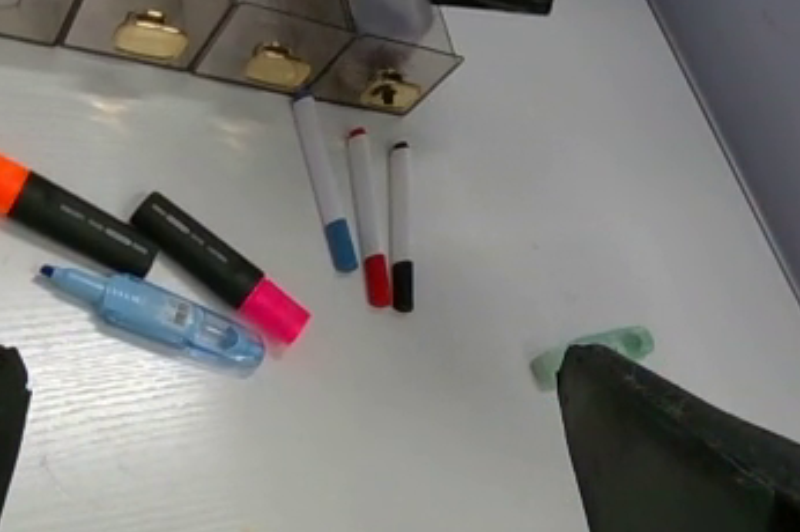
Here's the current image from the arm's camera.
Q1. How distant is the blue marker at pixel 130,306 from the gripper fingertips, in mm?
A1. 296 mm

